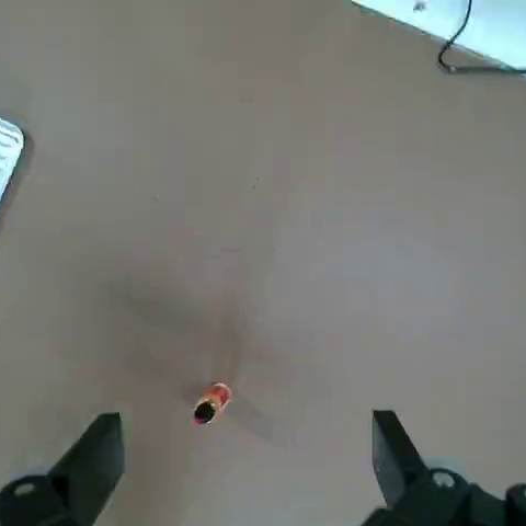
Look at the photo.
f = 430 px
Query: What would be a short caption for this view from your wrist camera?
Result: Small object on a plain surface
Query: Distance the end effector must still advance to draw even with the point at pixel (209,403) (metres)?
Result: 0.348 m.
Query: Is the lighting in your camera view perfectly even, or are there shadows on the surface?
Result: It isn't perfectly even, as there are soft shadows on the surface.
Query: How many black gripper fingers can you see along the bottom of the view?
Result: There are two black gripper fingers.
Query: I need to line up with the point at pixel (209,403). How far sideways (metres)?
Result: Left by 0.072 m.
